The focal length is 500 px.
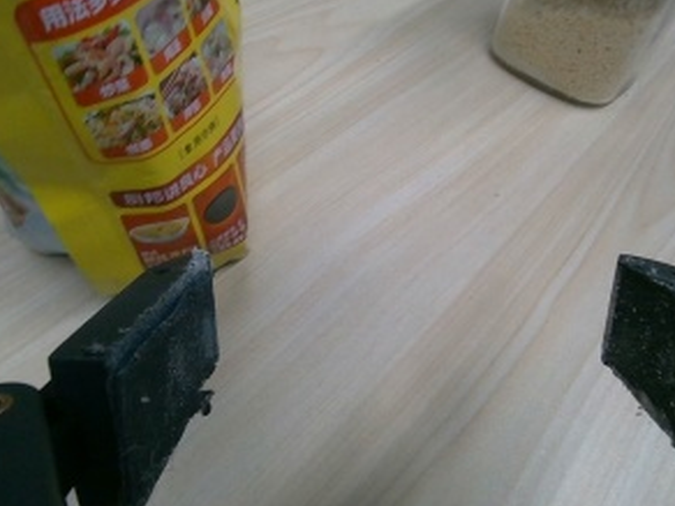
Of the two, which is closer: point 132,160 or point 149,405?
point 149,405

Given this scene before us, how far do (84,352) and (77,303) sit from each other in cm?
10.9

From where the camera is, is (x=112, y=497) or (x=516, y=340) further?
(x=516, y=340)

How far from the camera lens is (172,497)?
0.433ft

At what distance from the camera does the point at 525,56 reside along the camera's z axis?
9.31 inches

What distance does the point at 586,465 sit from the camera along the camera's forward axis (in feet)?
0.467

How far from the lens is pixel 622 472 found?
0.141 metres

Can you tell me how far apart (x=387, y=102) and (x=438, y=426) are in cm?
14.5

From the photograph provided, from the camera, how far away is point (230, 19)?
0.411 feet

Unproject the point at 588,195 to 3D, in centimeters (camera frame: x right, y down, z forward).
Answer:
(10.6, -2.4, 20.4)

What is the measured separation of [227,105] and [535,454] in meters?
0.130

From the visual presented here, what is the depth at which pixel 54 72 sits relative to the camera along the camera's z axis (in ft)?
0.307

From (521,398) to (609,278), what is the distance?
63 mm

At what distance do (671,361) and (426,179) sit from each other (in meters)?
0.136

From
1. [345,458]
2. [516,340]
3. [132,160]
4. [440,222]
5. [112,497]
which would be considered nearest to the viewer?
[112,497]

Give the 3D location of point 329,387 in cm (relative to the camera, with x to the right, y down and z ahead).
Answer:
(-0.2, 4.0, 15.1)

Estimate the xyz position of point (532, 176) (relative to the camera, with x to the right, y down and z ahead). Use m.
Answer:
(0.083, -0.032, 0.208)

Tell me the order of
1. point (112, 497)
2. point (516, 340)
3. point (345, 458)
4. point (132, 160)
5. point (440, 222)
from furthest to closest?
point (440, 222) > point (516, 340) > point (345, 458) > point (132, 160) > point (112, 497)

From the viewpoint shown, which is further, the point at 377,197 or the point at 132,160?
the point at 377,197

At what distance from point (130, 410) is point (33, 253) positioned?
0.418 ft

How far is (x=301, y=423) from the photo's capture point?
145 millimetres

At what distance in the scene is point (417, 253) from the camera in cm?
18.2

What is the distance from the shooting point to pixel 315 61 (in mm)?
242
